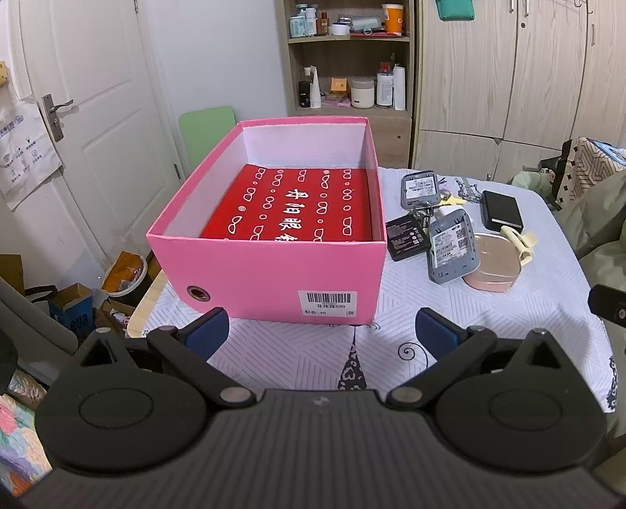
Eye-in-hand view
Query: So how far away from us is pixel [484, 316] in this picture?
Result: 283 millimeters
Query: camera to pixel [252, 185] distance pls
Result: 441 millimeters
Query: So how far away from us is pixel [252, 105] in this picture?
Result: 1514 millimeters
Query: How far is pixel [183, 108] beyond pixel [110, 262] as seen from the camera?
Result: 349 millimeters
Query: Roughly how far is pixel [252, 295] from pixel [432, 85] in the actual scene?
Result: 1084 millimeters
